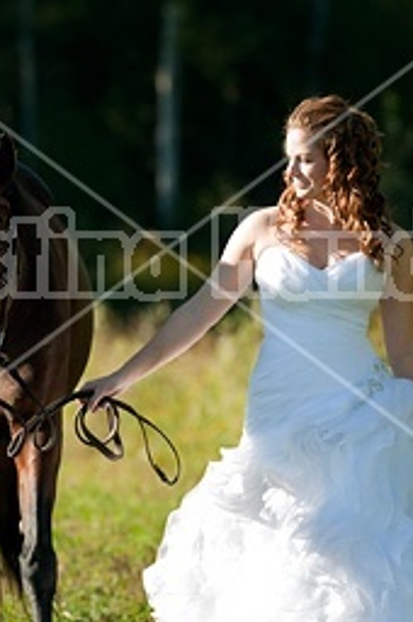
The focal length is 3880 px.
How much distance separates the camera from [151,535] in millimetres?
21692

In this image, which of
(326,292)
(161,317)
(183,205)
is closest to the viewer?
(326,292)

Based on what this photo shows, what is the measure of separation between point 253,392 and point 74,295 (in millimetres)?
1851

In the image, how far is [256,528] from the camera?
14.3 meters

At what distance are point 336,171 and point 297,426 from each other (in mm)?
951

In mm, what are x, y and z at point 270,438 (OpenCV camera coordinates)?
(236, 467, 14215)

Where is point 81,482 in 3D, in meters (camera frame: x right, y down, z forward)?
(-0.88, 1.20, 27.19)

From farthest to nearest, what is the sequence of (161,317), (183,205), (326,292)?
(183,205), (161,317), (326,292)

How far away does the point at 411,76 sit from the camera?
61.4 m

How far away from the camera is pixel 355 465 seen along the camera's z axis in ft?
45.8

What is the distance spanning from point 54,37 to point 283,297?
158 ft

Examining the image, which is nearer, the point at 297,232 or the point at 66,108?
the point at 297,232

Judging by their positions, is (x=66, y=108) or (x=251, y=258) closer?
(x=251, y=258)

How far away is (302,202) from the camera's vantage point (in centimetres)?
1449

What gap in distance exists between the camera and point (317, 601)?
1370cm

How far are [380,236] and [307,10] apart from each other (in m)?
47.1

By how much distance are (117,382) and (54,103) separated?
153 ft

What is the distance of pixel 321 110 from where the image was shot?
1433 cm

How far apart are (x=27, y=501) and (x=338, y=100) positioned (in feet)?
6.93

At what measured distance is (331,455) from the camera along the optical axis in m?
14.0

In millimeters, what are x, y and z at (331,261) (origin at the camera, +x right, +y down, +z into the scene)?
(464, -185, 14372)

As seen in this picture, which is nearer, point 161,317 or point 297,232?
point 297,232

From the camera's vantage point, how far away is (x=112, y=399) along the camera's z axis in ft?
47.4
